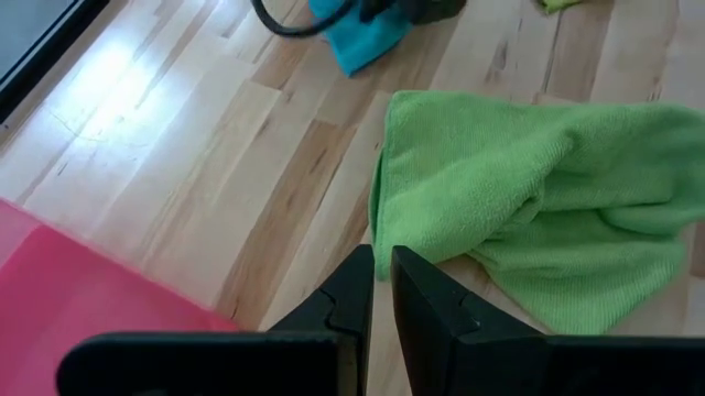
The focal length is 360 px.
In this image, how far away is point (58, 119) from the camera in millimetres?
365

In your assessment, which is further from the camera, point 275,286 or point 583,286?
point 275,286

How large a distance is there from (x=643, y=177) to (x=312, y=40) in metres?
0.312

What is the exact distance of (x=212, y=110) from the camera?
349mm

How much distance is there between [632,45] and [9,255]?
586 mm

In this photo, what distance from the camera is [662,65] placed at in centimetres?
30.6

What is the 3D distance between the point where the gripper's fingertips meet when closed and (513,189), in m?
0.137

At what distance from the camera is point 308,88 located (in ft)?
1.134

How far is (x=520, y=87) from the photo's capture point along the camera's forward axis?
317 mm

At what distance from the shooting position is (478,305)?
0.069 metres

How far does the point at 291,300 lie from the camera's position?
0.895ft

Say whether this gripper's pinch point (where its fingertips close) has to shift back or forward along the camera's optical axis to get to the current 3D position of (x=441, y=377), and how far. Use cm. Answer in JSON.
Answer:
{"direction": "back", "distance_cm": 4.4}

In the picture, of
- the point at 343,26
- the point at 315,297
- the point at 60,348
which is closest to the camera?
the point at 315,297

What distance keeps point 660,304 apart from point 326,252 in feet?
0.769

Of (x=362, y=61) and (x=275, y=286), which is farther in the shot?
(x=362, y=61)

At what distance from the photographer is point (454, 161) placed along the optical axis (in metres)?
0.281

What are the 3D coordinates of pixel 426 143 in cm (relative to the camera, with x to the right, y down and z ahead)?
(5.9, -4.8, 29.4)

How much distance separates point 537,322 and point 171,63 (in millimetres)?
420

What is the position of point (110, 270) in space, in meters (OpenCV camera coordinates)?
(-0.205, 0.058, 0.296)

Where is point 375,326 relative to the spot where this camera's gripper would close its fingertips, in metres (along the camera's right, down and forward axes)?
(0.004, 0.072, 0.151)

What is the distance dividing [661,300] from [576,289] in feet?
0.193

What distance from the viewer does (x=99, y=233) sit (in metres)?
0.312

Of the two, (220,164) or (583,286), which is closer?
(583,286)

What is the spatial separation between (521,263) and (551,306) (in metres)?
0.037

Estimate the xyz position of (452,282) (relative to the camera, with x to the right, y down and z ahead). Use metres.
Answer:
(0.021, 0.018, 0.079)

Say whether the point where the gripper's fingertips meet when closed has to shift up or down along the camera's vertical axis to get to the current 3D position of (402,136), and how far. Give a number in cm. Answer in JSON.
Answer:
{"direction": "up", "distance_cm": 7.2}

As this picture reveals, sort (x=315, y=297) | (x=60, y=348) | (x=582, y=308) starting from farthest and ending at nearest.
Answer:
(x=60, y=348) > (x=582, y=308) > (x=315, y=297)
